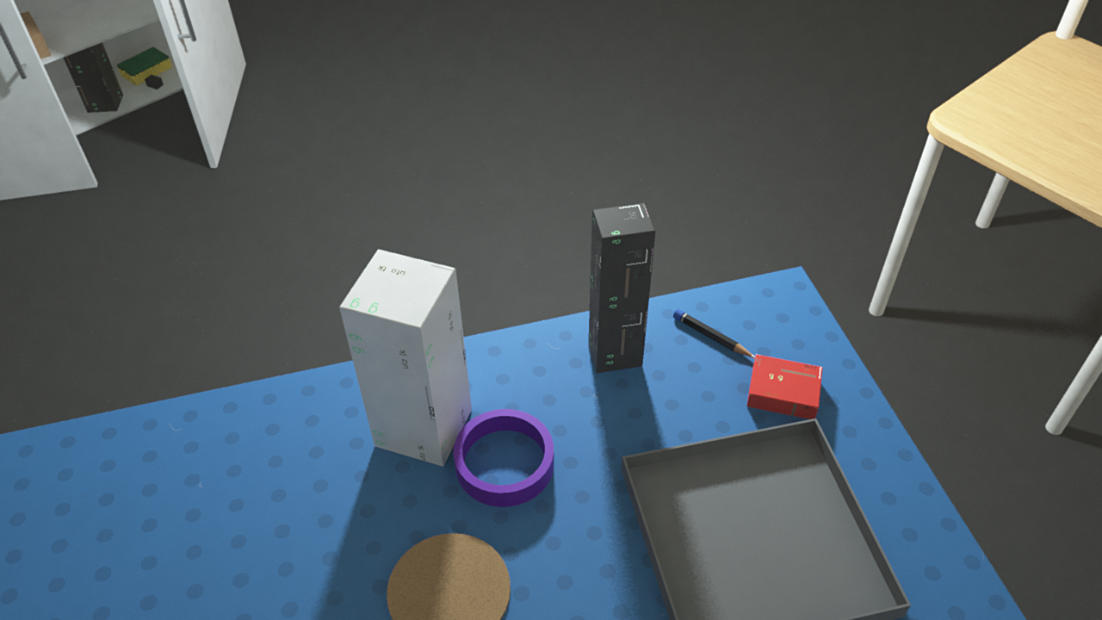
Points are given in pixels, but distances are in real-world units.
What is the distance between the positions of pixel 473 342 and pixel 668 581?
0.33 metres

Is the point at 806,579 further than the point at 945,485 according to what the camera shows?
No

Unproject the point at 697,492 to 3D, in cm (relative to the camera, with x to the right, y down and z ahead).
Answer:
(13.3, 16.5, 87.7)

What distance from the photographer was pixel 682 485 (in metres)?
0.88

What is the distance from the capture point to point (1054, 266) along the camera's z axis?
6.546ft

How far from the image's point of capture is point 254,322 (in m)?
1.91

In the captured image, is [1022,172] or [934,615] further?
[1022,172]

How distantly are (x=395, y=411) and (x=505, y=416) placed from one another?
11.0 cm

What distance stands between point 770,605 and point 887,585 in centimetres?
10.2

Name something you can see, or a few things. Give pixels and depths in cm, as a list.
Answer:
- box [620,286]: 88.6 cm

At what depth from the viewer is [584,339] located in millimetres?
1005

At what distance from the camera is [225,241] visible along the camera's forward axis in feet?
6.79

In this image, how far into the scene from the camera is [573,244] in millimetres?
2052

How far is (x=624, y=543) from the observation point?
33.31 inches

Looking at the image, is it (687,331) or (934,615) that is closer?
(934,615)

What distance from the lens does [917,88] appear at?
2.42 metres

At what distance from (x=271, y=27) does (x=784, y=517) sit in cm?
224.1

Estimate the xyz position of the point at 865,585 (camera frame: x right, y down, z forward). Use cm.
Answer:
(26.5, 23.2, 81.5)
